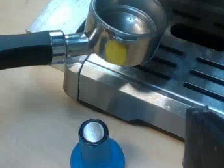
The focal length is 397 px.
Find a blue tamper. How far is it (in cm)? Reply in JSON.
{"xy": [97, 155], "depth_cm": 33.0}
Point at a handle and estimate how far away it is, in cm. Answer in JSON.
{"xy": [5, 51], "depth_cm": 28.1}
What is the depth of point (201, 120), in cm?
10.0
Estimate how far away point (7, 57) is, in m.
0.283
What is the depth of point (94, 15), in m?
0.291
